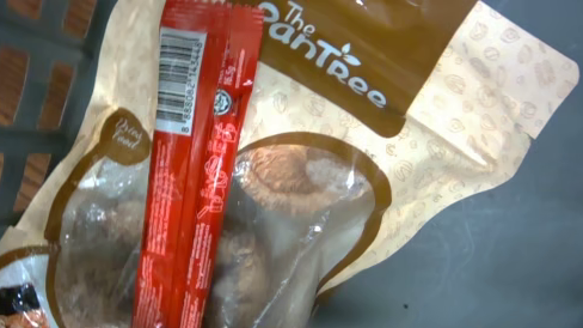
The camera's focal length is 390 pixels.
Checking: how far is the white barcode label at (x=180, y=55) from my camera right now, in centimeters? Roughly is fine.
12 cm
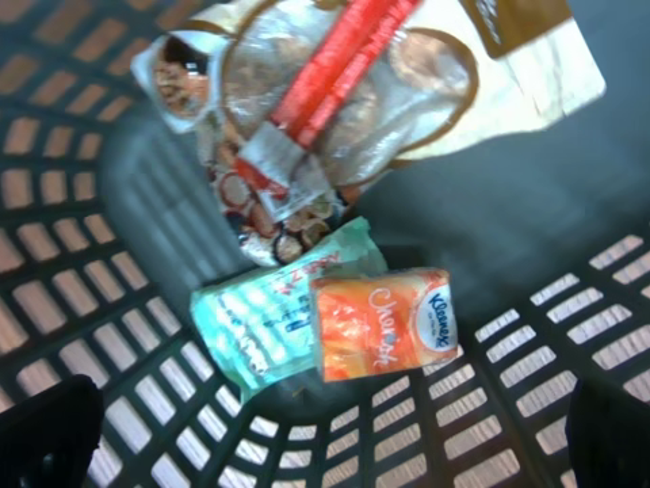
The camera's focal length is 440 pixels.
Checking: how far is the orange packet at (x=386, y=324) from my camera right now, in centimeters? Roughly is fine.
23 cm
